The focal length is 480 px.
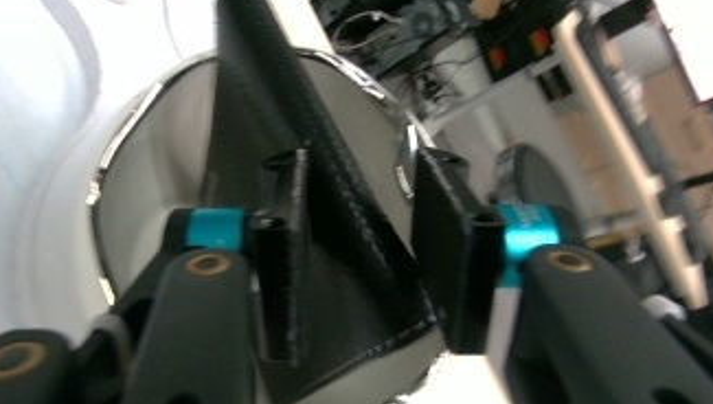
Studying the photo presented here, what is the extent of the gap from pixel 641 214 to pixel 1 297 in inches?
52.09

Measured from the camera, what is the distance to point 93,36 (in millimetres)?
202

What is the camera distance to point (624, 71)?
144.9 centimetres

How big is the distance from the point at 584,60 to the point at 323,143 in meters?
1.269

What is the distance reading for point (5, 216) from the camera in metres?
0.165

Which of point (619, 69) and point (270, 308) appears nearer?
point (270, 308)

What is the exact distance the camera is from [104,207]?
126 mm

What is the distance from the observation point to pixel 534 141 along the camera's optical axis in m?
1.676

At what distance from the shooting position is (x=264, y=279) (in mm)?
81

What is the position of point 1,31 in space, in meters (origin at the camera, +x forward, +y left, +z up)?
(0.187, 0.146, 0.070)

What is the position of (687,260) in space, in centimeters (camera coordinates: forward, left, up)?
(126.3, -83.8, -14.9)

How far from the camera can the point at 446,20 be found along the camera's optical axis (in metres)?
1.503

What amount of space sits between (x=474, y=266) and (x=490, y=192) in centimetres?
207.3

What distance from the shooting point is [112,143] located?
0.126 m

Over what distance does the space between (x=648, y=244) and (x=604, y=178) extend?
25.6 cm

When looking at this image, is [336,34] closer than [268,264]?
No

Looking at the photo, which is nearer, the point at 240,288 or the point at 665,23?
the point at 240,288

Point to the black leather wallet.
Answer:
(319, 227)
